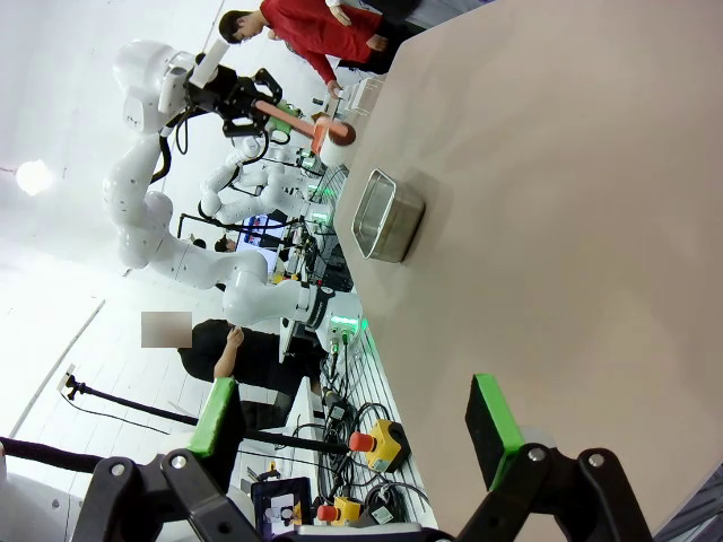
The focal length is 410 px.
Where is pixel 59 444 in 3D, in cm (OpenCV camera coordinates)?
(-223.2, 121.7, 221.5)

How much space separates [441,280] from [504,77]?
28.1 cm

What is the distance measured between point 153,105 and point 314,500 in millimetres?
1035

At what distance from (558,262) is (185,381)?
13.084 ft

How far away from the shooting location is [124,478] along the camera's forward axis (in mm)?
77

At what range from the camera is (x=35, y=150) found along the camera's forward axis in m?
3.588

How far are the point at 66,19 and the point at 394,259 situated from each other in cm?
540.1

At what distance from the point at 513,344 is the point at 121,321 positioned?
4454mm

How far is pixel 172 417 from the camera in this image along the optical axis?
775 mm

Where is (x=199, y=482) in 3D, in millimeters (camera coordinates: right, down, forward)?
(-38, 48, 81)

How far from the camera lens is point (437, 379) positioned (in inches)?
17.31

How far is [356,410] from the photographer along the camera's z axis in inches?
41.00

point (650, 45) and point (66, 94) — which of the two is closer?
point (650, 45)

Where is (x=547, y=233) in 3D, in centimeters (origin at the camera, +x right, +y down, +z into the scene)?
(16.3, -4.0, 33.6)

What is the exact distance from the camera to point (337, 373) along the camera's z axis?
1.274m

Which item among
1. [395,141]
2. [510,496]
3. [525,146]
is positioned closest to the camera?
[510,496]

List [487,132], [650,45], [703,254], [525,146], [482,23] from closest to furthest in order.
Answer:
[703,254] → [650,45] → [525,146] → [487,132] → [482,23]

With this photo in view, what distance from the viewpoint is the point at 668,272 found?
0.683ft

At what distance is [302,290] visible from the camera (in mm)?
1131

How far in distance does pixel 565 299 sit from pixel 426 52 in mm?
742

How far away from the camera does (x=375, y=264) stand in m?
0.755

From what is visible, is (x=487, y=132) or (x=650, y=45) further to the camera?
(x=487, y=132)
